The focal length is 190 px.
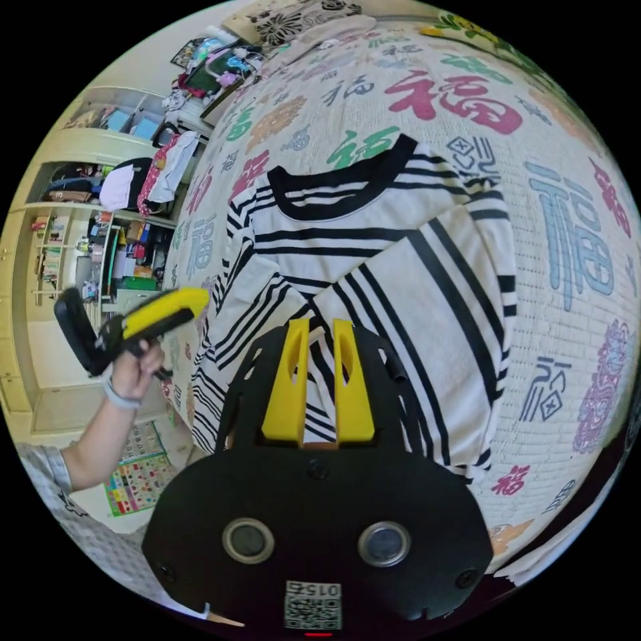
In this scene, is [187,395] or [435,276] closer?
[435,276]

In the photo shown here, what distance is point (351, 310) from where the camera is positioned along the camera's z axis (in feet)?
0.57

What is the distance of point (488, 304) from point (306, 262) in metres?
0.18

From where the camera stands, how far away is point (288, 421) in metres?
0.06

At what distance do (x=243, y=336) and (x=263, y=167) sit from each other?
28.6cm

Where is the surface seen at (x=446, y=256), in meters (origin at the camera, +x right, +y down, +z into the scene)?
(0.101, -0.057, 0.128)

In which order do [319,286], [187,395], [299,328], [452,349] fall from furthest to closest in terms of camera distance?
[187,395] → [319,286] → [452,349] → [299,328]

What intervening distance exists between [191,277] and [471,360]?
516 mm

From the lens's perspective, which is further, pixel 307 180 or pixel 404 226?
pixel 307 180

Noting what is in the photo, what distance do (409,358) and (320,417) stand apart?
116 mm

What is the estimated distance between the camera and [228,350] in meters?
0.28

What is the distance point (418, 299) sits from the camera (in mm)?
142

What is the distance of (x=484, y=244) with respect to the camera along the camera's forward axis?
0.11 meters

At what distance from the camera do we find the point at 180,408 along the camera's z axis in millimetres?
452

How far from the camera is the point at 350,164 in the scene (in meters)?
0.16

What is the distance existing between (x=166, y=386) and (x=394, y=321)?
0.75 m

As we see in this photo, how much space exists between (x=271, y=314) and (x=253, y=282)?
0.165ft

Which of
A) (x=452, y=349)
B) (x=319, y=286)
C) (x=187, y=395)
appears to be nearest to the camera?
(x=452, y=349)

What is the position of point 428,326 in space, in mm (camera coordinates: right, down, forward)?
(86, 0, 139)

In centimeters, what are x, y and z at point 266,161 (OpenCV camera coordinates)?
(-9.6, -28.0, 24.0)

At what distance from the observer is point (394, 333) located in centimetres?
15.4

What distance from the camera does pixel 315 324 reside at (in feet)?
0.62

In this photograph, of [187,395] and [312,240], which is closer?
[312,240]
